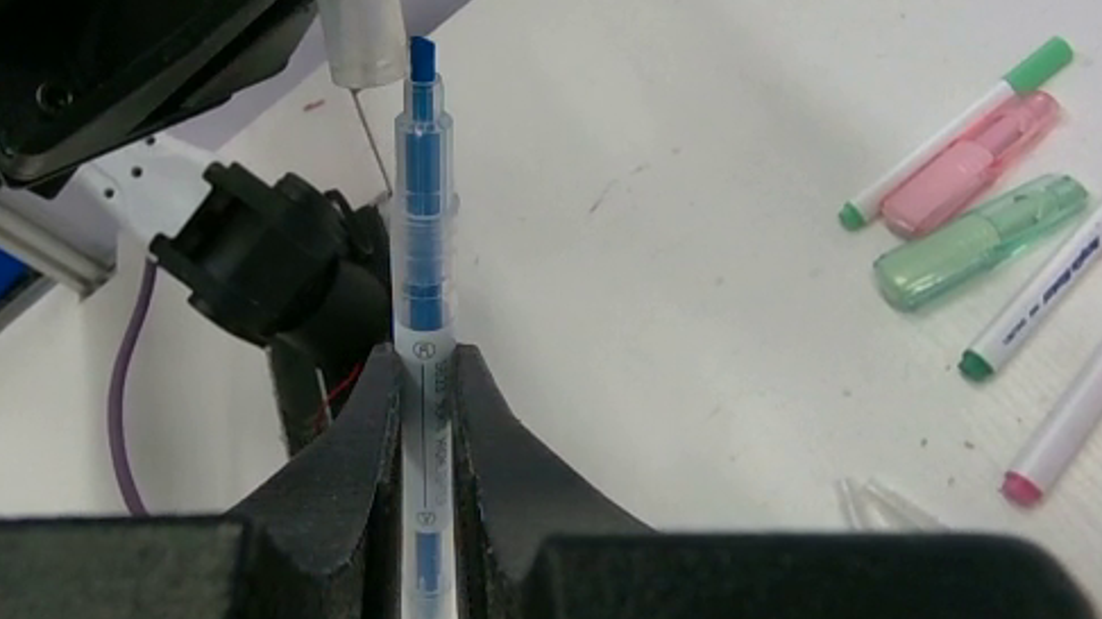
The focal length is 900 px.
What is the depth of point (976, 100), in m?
0.41
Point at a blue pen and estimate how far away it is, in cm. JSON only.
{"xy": [425, 205], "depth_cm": 12.6}
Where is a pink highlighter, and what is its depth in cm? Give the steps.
Pixel: (962, 171)
Edge pixels: (891, 230), (1052, 97)
Span in the image = √((1052 - 891)² + (230 - 97)²) = 209 px
Real span ≈ 8.8 cm
Distance = focal length × real span / span in the image = 900 × 8.8 / 209 = 37.9 cm
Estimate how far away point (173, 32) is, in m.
0.12
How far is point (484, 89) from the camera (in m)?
0.64
